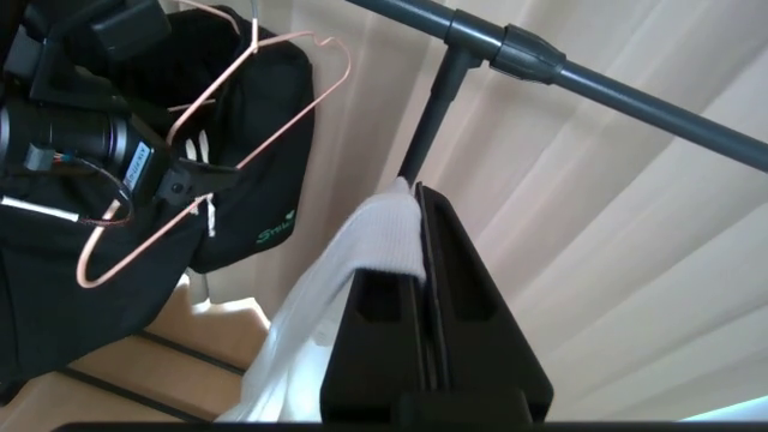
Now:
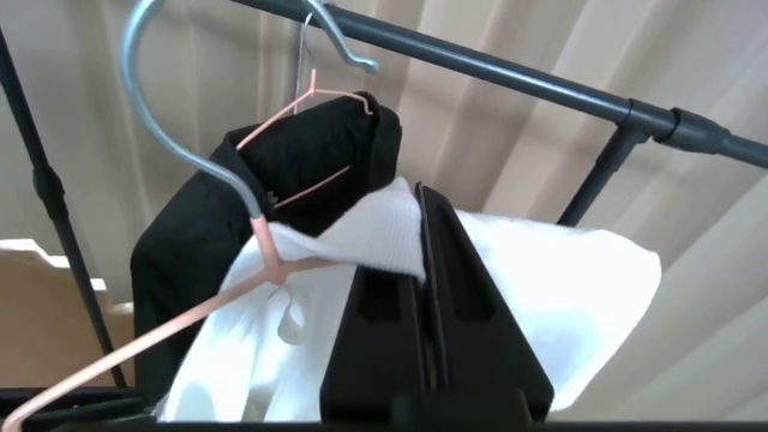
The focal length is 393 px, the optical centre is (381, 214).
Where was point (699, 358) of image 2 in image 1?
[612, 319]
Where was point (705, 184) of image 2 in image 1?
[616, 136]
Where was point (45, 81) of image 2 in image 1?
out of view
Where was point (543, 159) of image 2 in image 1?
hidden
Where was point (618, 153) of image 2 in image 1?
[451, 79]
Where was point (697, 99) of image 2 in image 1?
[607, 34]
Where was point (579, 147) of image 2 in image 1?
[486, 86]
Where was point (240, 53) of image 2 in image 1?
out of view
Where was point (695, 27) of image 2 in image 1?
out of view
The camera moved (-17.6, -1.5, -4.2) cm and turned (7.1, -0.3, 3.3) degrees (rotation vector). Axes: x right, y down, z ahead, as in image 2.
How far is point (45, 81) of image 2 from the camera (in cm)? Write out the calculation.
Match in image 1: out of view, so can't triangulate
Depth by eye ≈ 82.8 cm
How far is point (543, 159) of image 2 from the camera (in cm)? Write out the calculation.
Match in image 1: hidden, so can't triangulate
Depth by eye ≈ 67.0 cm
